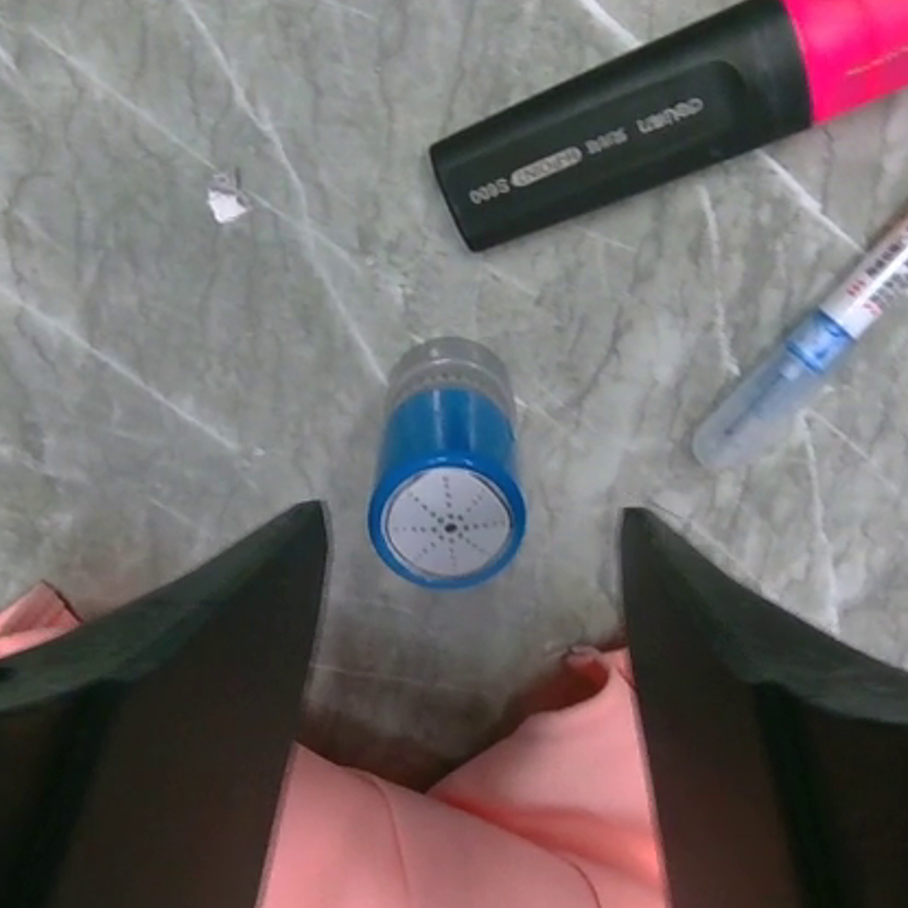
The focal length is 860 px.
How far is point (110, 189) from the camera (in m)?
0.181
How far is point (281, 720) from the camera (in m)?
0.120
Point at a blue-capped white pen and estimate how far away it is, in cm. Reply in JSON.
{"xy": [775, 390], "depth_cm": 19.7}
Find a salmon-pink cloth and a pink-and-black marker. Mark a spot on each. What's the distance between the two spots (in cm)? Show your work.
Salmon-pink cloth: pixel (528, 850), depth ~ 21.8 cm
Pink-and-black marker: pixel (804, 51), depth ~ 16.1 cm
Difference in the image plane ~ 18.6 cm
Depth difference = 21.8 - 16.1 = 5.7 cm
Straight-line distance = sqrt(difference in the image plane**2 + depth difference**2) = sqrt(18.6**2 + 5.7**2) = 19.5 cm
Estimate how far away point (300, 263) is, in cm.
18.9
